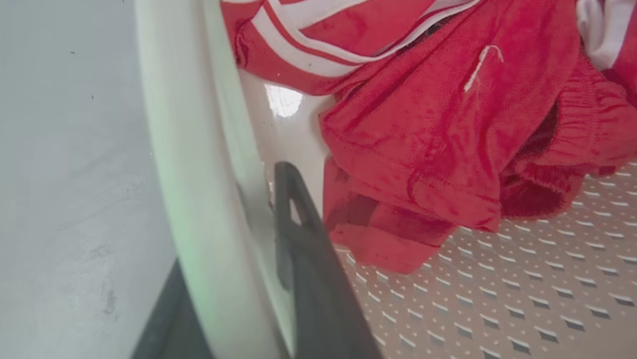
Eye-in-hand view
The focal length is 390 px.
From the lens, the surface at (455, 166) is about 24.7 cm away.
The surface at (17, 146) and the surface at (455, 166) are 29.5 cm apart.
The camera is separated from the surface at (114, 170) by 26.9 cm.
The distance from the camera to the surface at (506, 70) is 24.4 cm.
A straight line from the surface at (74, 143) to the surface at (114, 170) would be 3.4 cm long.
